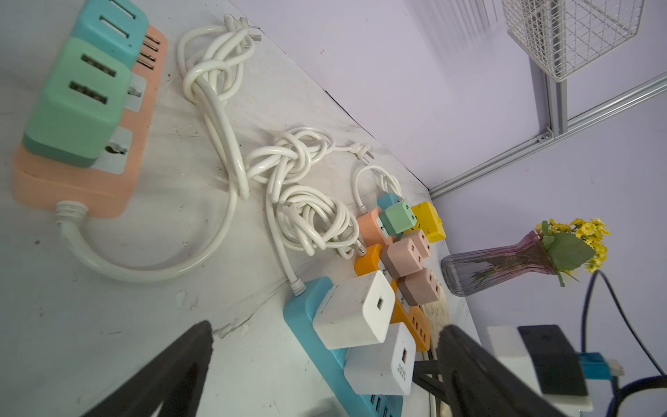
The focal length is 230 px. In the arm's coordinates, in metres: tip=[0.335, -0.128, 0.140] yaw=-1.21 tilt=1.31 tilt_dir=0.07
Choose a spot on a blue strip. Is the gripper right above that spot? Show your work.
Blue strip: at (303, 325)
Spot straight below the gripper: (199, 372)
Error right in the image ≈ 0.071 m
Error up in the image ≈ 0.037 m
Image right, in the arm's axes = (cos(yaw), sin(yaw)) = (cos(-1.21), sin(-1.21)) = (0.353, -0.936)
Image up, in the arm's axes = (-sin(yaw), cos(yaw)) = (0.936, 0.353)
Move = error right × image right + error up × image up = 0.071 × (0.353, -0.936) + 0.037 × (0.936, 0.353) = (0.060, -0.053) m
Goal = tip + move = (0.335, -0.128) + (0.060, -0.053) = (0.395, -0.181) m
Length of the move = √(0.060² + (-0.053)²) = 0.080 m
Lined up (within 0.02 m)? 0.080 ≥ 0.02, so no
